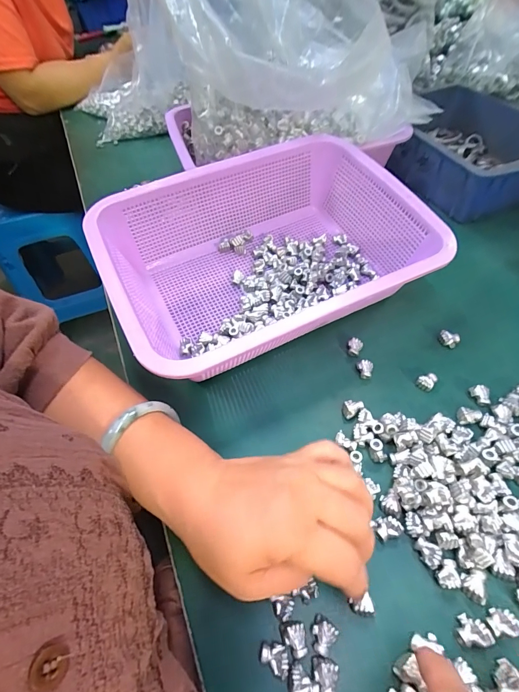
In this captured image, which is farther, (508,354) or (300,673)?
(508,354)

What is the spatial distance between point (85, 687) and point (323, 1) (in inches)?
30.90

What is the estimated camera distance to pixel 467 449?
10.73 inches

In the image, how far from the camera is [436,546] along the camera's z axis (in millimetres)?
237

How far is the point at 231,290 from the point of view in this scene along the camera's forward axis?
38.8cm

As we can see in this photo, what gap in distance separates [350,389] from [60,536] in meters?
0.248

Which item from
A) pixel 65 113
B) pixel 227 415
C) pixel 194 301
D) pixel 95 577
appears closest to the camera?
pixel 95 577

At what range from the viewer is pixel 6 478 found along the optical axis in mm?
146

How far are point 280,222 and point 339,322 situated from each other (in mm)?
165

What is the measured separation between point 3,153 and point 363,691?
1.123 meters

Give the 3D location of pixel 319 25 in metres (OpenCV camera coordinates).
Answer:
(0.082, -0.437, 0.480)

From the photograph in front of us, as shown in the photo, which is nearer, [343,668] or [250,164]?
[343,668]

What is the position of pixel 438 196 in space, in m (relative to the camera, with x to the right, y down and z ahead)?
(0.244, -0.204, 0.480)

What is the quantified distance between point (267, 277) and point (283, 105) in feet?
0.628

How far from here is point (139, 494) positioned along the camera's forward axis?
0.217m

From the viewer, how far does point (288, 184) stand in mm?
437

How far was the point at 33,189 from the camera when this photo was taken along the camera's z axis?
2.991 feet

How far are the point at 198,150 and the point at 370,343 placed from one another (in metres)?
0.332

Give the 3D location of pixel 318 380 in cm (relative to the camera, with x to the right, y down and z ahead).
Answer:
(5.6, 3.3, 33.1)

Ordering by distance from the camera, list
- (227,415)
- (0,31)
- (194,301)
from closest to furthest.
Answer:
(227,415) < (194,301) < (0,31)

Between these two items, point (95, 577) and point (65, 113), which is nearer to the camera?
point (95, 577)

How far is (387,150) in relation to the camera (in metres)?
0.460

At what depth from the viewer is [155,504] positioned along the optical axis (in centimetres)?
21.2
